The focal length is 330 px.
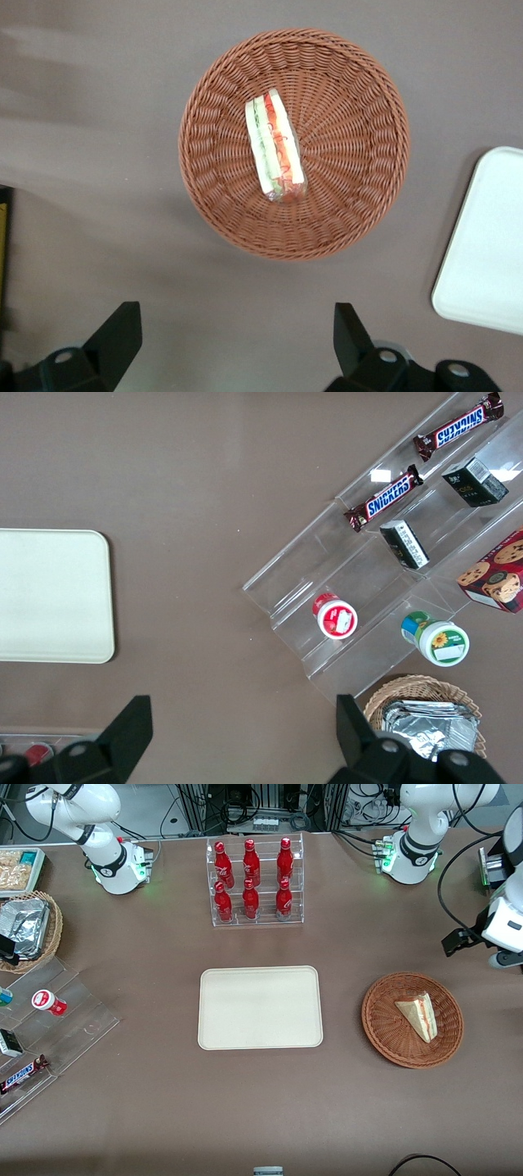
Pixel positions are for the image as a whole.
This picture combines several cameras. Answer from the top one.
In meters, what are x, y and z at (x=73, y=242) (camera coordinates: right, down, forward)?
(-0.295, 0.074, 0.516)

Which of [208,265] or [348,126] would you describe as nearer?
[348,126]

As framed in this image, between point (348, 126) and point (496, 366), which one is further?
point (496, 366)

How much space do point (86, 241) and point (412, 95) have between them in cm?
53.0

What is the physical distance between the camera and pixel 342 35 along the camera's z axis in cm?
44.4

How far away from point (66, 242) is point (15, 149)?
0.520ft

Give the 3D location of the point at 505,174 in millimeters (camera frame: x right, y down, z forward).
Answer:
(348, -31, 462)

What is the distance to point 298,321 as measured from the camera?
52.0 cm

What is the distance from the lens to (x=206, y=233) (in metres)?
0.502

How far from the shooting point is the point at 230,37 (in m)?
0.452

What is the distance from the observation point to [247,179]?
1.546 ft

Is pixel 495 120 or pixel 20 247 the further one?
pixel 20 247

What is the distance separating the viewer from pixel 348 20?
44.0cm

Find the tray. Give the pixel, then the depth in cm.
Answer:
(491,249), 48.2 cm

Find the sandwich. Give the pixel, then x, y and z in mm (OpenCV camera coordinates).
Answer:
[274,147], at (15, -54, 370)

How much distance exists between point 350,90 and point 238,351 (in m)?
0.439

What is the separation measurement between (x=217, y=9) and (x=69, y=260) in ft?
1.434

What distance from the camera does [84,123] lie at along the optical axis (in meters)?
0.482

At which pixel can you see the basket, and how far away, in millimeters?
(347, 121), 445 millimeters

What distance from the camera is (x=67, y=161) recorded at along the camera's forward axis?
49.3 centimetres
